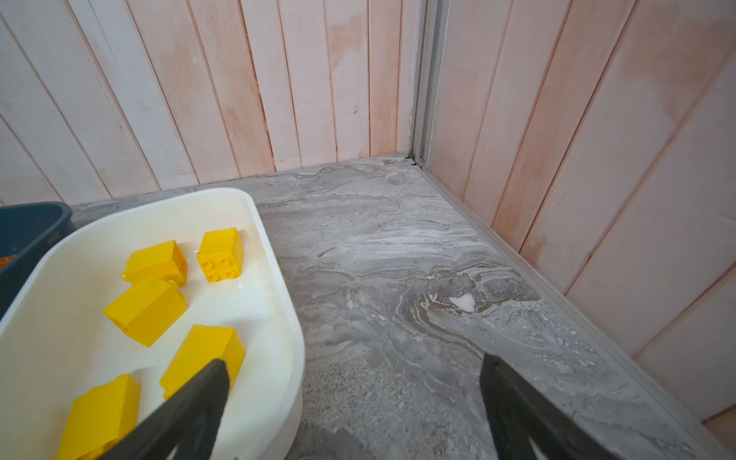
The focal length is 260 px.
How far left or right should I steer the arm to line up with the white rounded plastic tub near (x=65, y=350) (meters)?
Probably 0.207 m to the left.
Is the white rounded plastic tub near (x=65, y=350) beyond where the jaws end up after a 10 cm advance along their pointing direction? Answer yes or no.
no
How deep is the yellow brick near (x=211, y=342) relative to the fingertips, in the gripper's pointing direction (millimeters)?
63 mm or so.
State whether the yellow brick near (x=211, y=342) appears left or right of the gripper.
Going by the photo, left.
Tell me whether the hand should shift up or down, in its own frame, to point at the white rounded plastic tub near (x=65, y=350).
The gripper should go down.
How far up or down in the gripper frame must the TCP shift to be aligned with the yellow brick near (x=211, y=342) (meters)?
Shift 0.059 m down.
